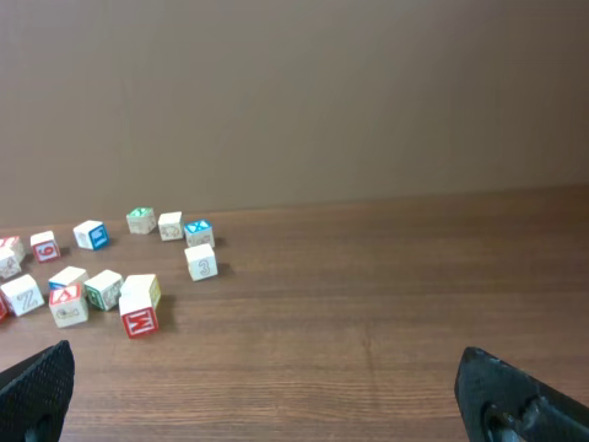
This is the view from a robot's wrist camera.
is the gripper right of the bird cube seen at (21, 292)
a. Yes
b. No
a
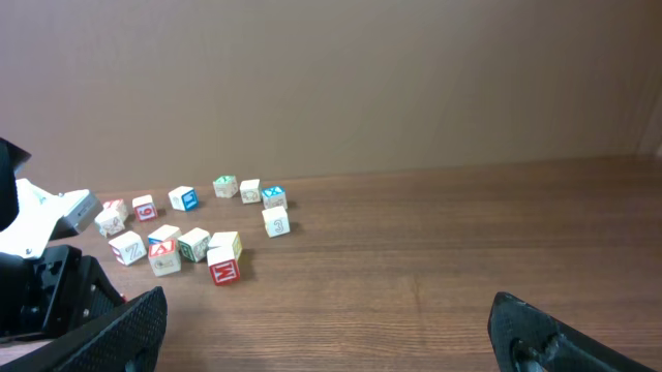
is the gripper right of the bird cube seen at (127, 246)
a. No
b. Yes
b
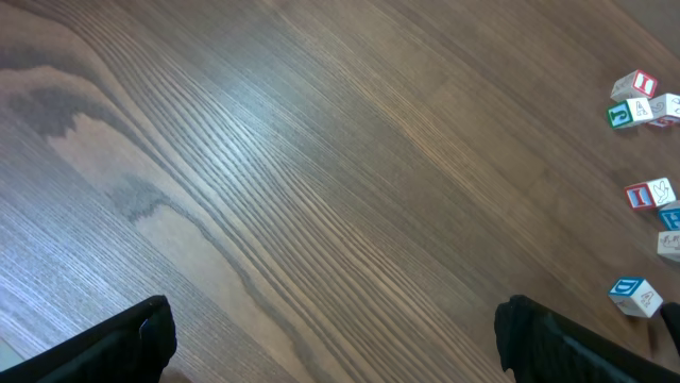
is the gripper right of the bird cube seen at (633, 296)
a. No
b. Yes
a
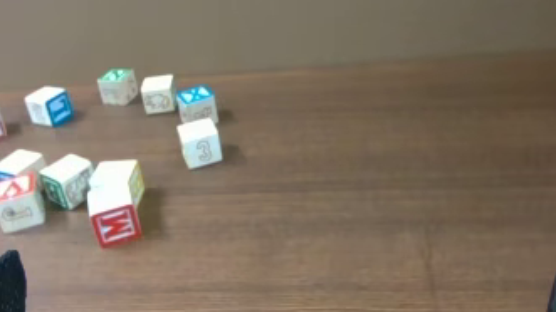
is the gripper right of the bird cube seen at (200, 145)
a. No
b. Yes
b
